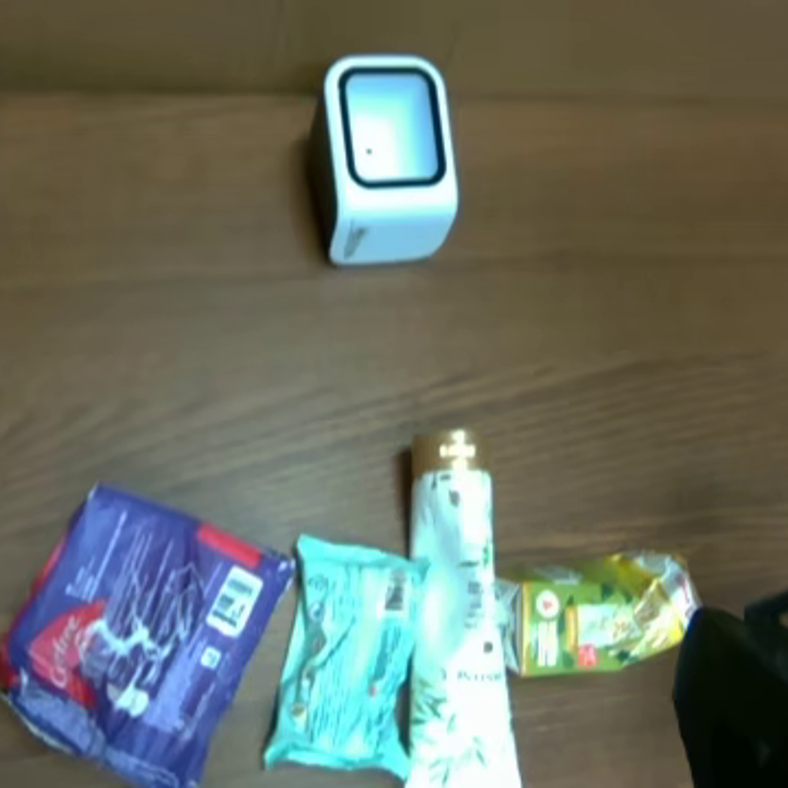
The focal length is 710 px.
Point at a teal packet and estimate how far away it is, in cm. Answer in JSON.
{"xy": [360, 583], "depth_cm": 42.3}
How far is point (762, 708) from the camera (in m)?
0.074
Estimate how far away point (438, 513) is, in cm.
43.2
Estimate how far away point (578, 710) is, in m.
0.446
